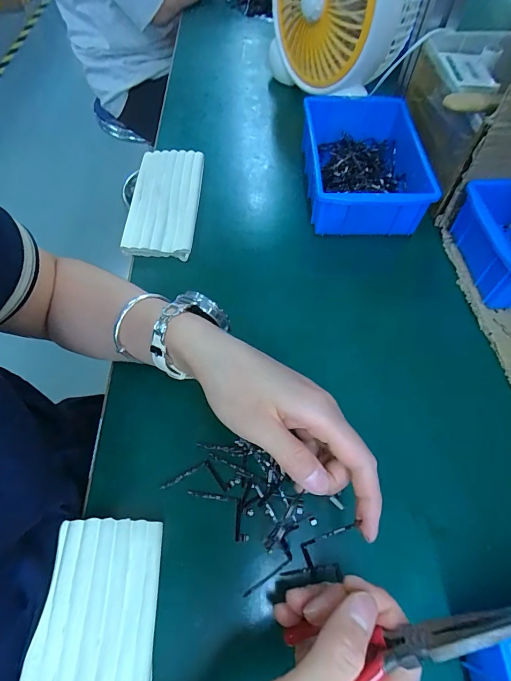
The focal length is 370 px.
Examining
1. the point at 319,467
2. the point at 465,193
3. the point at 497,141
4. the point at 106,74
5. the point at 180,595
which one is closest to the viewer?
the point at 319,467

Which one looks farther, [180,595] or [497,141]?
[497,141]

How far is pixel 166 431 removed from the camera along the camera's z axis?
12.86 inches

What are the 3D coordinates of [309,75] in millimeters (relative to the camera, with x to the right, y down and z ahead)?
(92, -453, 636)

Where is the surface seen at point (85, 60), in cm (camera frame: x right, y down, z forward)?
(-46.7, -77.0, 102.1)

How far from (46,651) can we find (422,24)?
2.391 feet

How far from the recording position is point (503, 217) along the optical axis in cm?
43.3

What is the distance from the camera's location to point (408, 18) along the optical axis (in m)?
0.473

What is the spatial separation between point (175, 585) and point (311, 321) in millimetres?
294

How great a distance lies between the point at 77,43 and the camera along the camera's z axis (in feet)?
3.280

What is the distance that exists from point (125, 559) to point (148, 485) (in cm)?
5.3

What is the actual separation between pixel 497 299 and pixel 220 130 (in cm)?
45.1

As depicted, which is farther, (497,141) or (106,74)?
(106,74)

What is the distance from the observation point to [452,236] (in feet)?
1.448

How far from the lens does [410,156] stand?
476 millimetres

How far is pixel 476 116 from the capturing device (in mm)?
368

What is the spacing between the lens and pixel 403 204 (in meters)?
0.398

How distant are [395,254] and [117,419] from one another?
1.184ft

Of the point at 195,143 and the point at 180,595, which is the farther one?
the point at 195,143

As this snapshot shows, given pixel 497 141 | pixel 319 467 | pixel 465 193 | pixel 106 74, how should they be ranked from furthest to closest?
pixel 106 74 → pixel 465 193 → pixel 497 141 → pixel 319 467

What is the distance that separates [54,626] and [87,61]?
126.5cm

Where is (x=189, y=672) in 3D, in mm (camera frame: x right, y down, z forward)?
(-44, 221, 247)

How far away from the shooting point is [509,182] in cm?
40.0
